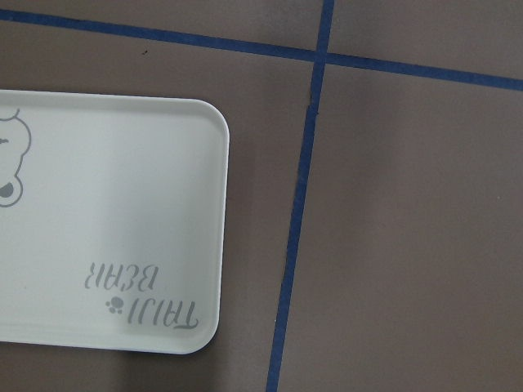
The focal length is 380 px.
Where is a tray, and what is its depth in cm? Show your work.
Pixel: (113, 180)
Endpoints: (102, 348), (115, 96)
Apparent span = √((115 - 102)² + (348 - 96)²) = 252 px
True span ≈ 22.7 cm
Depth = focal length × true span / apparent span = 380 × 22.7 / 252 = 34.2 cm
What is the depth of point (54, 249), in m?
0.343
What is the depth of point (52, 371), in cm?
34.3
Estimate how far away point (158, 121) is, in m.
0.343
